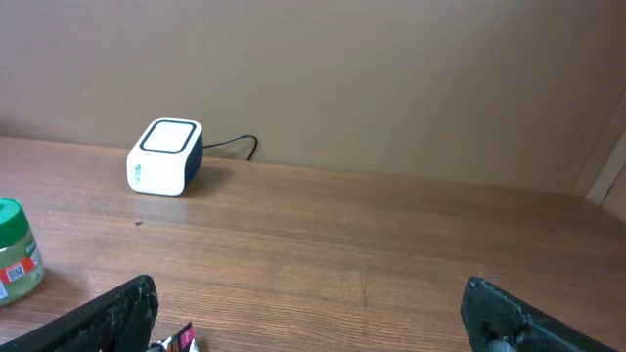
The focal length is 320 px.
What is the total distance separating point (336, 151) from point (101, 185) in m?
0.409

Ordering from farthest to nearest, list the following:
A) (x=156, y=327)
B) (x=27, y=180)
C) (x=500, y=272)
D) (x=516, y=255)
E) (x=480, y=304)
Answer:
(x=27, y=180) → (x=516, y=255) → (x=500, y=272) → (x=156, y=327) → (x=480, y=304)

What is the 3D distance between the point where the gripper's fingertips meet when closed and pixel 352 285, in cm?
27.8

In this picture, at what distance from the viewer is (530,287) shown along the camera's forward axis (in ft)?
1.240

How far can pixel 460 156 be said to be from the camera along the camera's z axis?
2.033 feet

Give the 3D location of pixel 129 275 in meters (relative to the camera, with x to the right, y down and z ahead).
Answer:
(-0.192, 0.107, 0.335)

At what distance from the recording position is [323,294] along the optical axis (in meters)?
0.337

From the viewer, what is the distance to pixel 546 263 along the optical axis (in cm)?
42.3

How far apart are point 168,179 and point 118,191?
86mm

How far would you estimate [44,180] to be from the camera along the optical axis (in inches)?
19.62

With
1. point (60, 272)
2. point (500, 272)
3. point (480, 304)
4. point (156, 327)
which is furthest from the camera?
point (500, 272)

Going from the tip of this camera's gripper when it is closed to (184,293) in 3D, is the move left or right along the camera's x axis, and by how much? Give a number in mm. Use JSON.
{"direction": "left", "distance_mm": 127}

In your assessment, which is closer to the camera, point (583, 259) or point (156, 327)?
point (156, 327)

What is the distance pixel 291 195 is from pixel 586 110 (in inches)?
21.86

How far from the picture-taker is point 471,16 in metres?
0.519

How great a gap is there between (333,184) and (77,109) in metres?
0.519

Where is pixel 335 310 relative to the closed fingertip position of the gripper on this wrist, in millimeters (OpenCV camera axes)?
(26, 102, 225)

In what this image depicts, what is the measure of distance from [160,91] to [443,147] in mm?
549

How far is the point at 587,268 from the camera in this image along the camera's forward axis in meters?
0.424

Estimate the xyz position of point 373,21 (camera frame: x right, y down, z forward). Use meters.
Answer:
(0.105, -0.257, 0.528)

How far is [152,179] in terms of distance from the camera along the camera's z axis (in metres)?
0.477

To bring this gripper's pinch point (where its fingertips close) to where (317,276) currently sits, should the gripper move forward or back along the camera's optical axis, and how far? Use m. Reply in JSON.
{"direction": "forward", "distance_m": 0.266}

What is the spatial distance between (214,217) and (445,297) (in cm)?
31.1

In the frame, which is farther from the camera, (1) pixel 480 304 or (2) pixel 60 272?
(2) pixel 60 272

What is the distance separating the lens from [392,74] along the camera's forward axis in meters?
0.562

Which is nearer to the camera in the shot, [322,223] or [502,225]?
[322,223]

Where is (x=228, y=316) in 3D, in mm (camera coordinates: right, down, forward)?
(-78, 135, 300)
